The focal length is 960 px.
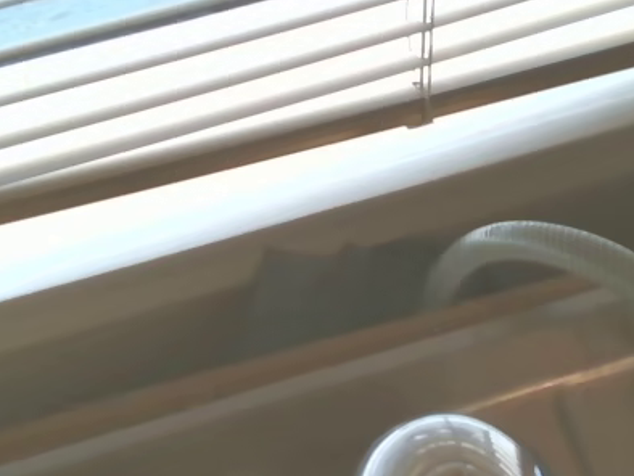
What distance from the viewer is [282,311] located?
18.70 inches

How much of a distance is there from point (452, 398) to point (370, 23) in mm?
155

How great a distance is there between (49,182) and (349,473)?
0.612 feet

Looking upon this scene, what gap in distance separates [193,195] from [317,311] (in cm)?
9.2

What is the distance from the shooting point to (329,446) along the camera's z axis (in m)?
0.284

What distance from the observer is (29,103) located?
1.190ft

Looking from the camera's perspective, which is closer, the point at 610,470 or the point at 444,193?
the point at 610,470

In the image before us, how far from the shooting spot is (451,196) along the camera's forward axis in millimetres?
448

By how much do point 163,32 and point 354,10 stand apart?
71 millimetres

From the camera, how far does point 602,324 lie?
29.7 cm

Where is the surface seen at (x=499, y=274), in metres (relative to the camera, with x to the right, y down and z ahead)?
(0.067, 0.013, 0.349)

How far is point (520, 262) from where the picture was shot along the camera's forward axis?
1.089ft

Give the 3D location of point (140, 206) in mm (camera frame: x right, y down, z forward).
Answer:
(-77, -14, 426)

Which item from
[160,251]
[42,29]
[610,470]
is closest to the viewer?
[610,470]

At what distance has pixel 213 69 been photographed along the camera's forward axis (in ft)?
1.204

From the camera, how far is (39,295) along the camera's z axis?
1.422 ft

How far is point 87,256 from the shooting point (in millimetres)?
429

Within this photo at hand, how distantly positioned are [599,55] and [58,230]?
0.245 m

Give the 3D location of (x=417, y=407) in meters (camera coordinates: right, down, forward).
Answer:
(0.030, 0.051, 0.288)

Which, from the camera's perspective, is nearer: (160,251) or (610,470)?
(610,470)

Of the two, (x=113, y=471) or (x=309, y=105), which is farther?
(x=309, y=105)

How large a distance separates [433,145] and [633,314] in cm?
16.3

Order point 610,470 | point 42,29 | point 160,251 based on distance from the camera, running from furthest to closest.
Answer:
point 160,251 > point 42,29 > point 610,470
